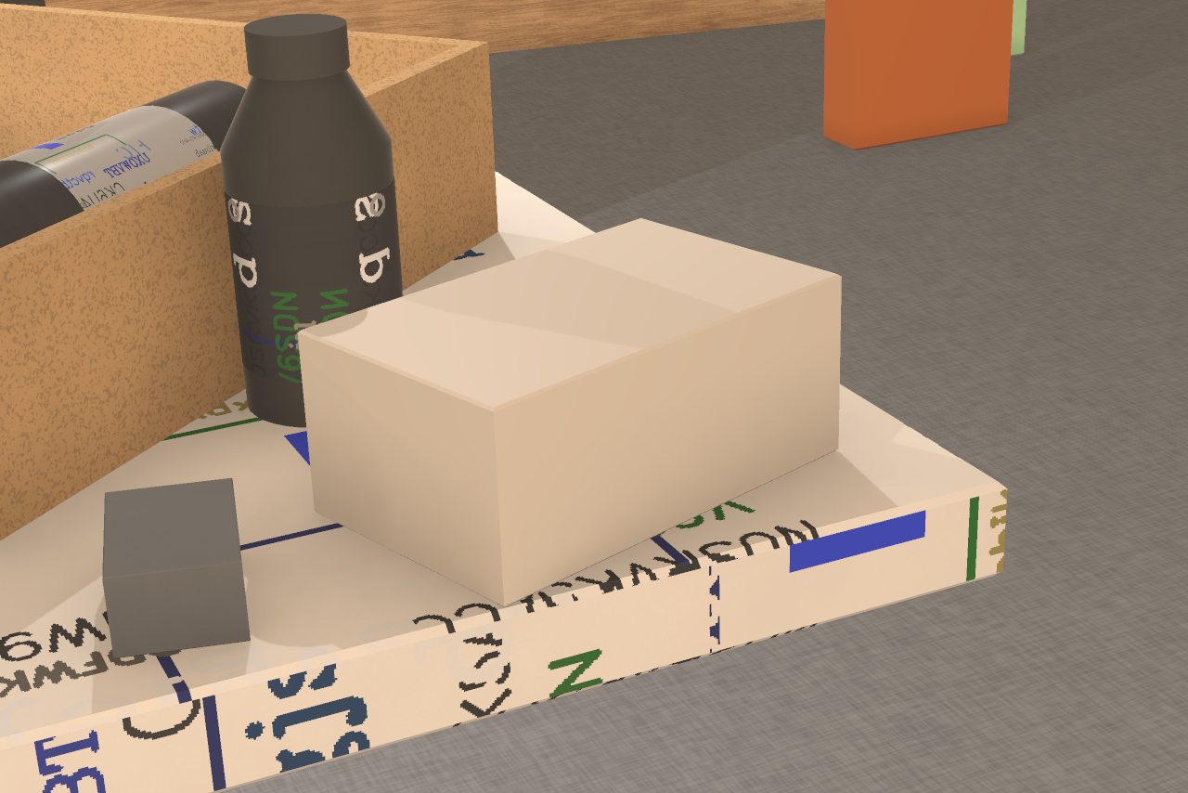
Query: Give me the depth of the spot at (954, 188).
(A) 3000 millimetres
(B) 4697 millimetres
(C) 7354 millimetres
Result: (A) 3000 millimetres
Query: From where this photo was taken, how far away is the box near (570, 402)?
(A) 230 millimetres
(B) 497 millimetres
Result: (B) 497 millimetres
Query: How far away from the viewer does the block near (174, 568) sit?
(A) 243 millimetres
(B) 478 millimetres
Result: (B) 478 millimetres
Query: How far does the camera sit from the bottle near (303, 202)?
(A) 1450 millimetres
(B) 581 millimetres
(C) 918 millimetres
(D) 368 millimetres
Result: (B) 581 millimetres
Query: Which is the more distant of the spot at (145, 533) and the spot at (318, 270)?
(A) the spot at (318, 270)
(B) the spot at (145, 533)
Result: (A) the spot at (318, 270)
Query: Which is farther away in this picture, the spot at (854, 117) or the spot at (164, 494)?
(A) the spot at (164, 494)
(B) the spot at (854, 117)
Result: (B) the spot at (854, 117)
